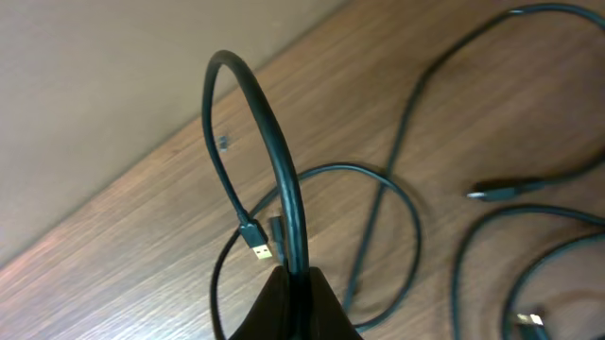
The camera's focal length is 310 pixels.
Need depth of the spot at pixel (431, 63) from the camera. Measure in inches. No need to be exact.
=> The spot at pixel (431, 63) sits about 11 inches away.
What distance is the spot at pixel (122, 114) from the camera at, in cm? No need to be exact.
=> 28 centimetres or so.
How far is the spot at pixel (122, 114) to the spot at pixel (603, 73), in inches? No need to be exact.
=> Roughly 16 inches in a straight line.
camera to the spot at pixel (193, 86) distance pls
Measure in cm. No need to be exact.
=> 30 centimetres.
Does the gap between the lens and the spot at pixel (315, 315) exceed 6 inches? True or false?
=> False.
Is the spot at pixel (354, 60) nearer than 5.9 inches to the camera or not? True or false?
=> False.
